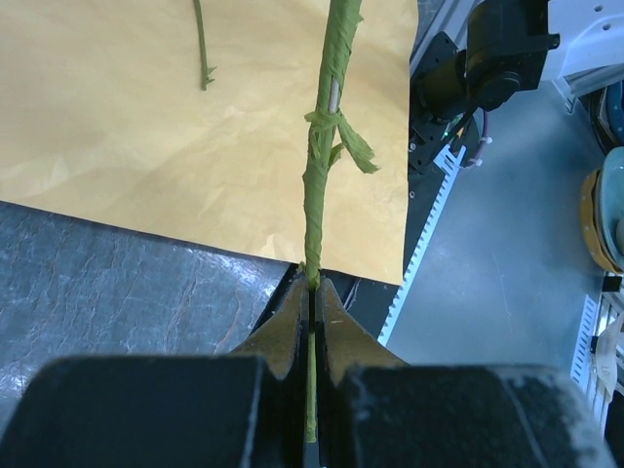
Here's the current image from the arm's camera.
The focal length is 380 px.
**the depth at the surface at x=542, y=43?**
approx. 32.1 centimeters

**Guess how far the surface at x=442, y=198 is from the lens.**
approx. 46.4 centimeters

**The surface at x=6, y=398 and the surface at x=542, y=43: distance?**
approx. 47.7 centimeters

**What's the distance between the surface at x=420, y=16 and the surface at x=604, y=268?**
approx. 49.9 centimeters

